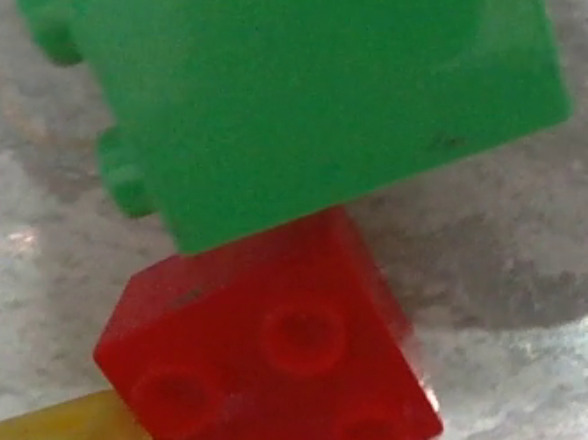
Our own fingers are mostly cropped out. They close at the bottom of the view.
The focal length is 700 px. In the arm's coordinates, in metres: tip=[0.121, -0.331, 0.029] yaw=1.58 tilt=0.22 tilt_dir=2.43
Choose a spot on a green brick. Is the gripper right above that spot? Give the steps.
Green brick: at (299, 4)
Spot straight below the gripper: (392, 426)
Offset right in the picture ~ -0.010 m
Offset up in the picture ~ 0.056 m
Picture right, in the arm's axes = (cos(yaw), sin(yaw)) = (cos(1.58), sin(1.58)) = (-0.009, 1.000)
Picture up, in the arm's axes = (-sin(yaw), cos(yaw)) = (-1.000, -0.009)
Move = offset right * picture right + offset up * picture up = -0.010 * (-0.009, 1.000) + 0.056 * (-1.000, -0.009) = (-0.056, -0.011) m
Target = tip + move = (0.121, -0.331) + (-0.056, -0.011) = (0.065, -0.342) m
Distance to move = sqrt((-0.056)**2 + (-0.011)**2) = 0.057 m
Lined up (within 0.02 m)? 0.057 >= 0.02, so no
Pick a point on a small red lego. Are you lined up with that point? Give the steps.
Small red lego: at (252, 353)
Spot straight below the gripper: (392, 426)
Offset right in the picture ~ -0.017 m
Offset up in the picture ~ 0.017 m
Picture right, in the arm's axes = (cos(yaw), sin(yaw)) = (cos(1.58), sin(1.58)) = (-0.009, 1.000)
Picture up, in the arm's axes = (-sin(yaw), cos(yaw)) = (-1.000, -0.009)
Move = offset right * picture right + offset up * picture up = -0.017 * (-0.009, 1.000) + 0.017 * (-1.000, -0.009) = (-0.017, -0.017) m
Target = tip + move = (0.121, -0.331) + (-0.017, -0.017) = (0.104, -0.348) m
Distance to move = sqrt((-0.017)**2 + (-0.017)**2) = 0.024 m
Lined up (within 0.02 m)? 0.024 >= 0.02, so no
